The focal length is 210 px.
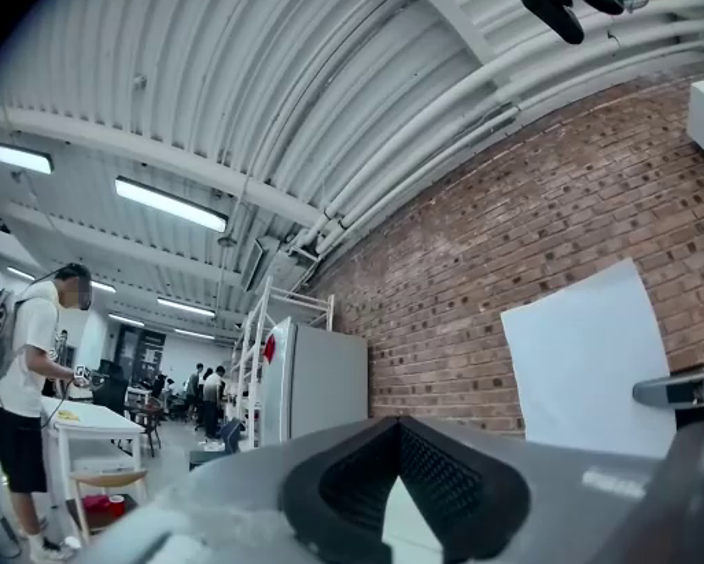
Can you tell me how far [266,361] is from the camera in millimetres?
1223

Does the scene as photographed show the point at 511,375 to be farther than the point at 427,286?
No

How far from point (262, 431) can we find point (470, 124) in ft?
7.251

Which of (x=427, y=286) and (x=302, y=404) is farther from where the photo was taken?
(x=427, y=286)

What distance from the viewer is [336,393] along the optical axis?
3.481ft

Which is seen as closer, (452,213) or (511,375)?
(511,375)

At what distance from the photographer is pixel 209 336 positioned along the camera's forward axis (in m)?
3.899

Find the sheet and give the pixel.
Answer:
(589, 361)

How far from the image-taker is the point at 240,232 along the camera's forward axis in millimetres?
2541

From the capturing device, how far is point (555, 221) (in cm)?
62.5

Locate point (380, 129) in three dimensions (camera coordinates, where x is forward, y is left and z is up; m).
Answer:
(1.415, -0.177, 1.167)

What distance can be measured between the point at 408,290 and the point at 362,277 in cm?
56.2

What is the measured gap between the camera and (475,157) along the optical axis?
1117 mm

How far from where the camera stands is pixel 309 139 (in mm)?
1532

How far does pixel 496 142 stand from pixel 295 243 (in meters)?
1.980

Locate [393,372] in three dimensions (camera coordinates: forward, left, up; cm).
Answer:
(113.4, -23.5, -53.9)

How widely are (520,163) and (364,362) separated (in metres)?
1.493

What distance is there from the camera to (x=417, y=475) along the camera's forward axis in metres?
0.067
